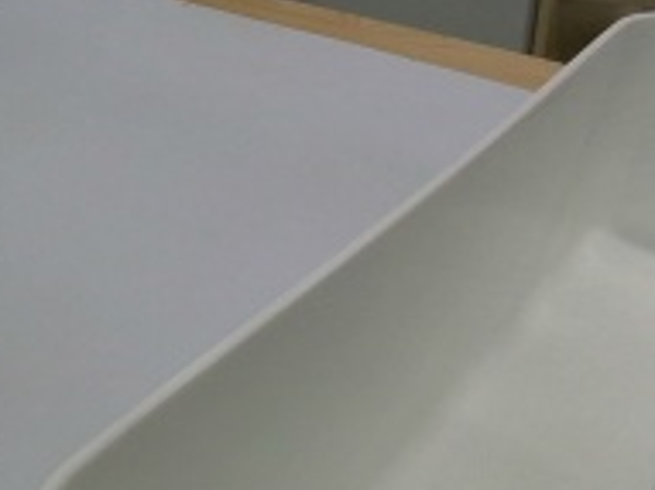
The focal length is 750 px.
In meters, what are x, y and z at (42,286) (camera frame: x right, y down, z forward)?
(-0.119, 0.017, 0.301)

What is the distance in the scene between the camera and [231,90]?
457 millimetres

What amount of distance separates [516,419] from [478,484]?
0.03m

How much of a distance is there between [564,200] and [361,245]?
139 mm

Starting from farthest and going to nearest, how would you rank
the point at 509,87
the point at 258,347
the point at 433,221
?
the point at 509,87, the point at 433,221, the point at 258,347

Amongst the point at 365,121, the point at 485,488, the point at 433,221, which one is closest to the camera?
the point at 433,221

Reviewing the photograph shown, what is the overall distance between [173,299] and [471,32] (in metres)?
1.45

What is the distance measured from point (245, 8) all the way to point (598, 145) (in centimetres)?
42.1

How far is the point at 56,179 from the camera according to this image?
1.223ft

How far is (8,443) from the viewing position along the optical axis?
0.23 metres

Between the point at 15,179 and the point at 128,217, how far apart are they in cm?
7.6

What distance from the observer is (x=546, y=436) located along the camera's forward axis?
237 mm

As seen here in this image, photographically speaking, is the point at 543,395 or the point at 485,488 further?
the point at 543,395

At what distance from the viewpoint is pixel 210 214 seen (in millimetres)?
345

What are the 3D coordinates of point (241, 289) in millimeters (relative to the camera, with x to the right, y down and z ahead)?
(-35, 18, 299)

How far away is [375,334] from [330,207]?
0.548 ft

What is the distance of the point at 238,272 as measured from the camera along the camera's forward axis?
0.31 m

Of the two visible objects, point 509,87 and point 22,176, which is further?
point 509,87

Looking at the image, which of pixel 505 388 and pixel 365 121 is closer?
pixel 505 388

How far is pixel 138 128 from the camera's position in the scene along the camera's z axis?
41.9 cm

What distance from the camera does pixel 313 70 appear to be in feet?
1.57

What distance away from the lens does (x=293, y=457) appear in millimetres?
173

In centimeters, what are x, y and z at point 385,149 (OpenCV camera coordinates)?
(2.9, -5.0, 39.4)
